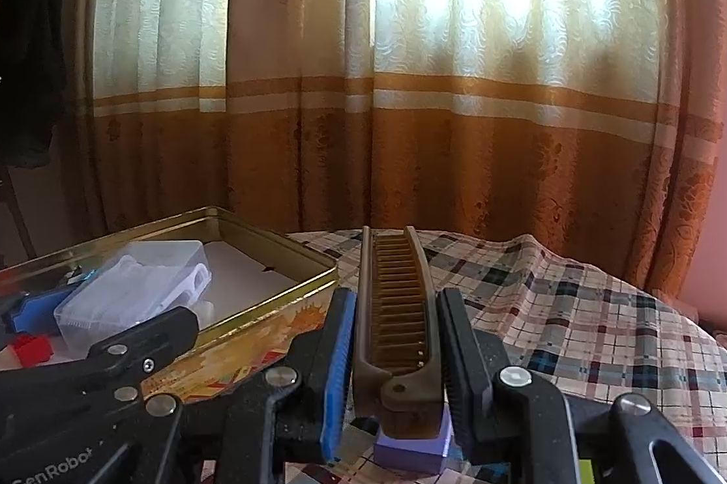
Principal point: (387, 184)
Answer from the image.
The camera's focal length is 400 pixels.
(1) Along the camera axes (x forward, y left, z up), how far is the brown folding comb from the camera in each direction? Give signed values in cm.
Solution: (9.4, -0.1, -4.2)
